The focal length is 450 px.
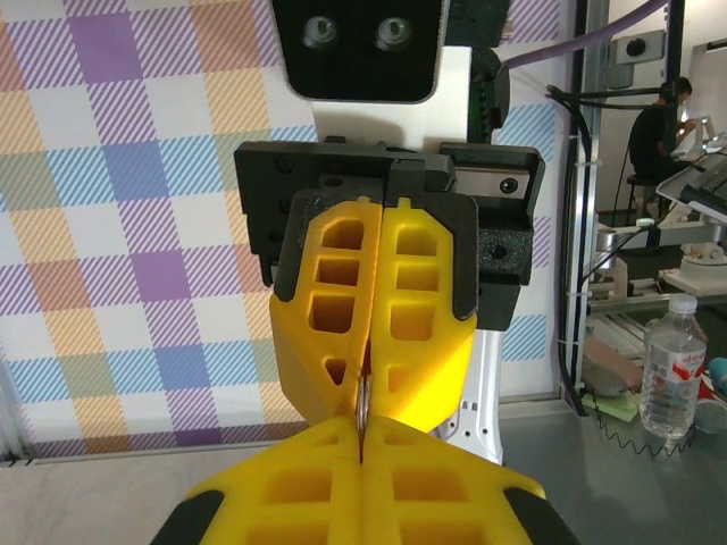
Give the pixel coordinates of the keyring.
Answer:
(361, 407)

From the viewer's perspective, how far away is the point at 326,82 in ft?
0.398

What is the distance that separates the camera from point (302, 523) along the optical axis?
5.9 cm

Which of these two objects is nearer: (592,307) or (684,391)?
(684,391)

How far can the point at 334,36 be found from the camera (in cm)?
11.1

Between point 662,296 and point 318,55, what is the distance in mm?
1336

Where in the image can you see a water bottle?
(673,366)

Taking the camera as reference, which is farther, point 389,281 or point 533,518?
point 389,281

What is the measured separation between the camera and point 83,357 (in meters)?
0.802

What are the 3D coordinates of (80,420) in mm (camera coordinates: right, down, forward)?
(-528, 280, 841)

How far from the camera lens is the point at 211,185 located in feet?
2.324

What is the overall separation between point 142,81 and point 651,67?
29.28 inches

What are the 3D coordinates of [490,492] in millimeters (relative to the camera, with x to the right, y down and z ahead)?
(19, 31, 63)

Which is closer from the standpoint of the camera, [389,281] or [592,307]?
[389,281]

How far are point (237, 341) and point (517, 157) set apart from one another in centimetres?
72.0

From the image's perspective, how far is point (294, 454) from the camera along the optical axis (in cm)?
7.4

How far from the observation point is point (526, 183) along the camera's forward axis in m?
0.148

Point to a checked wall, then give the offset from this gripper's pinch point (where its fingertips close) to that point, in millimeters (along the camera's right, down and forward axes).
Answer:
(125, 227), offset (-382, -111, 637)

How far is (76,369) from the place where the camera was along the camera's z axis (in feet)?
2.655

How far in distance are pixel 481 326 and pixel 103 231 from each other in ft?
2.411
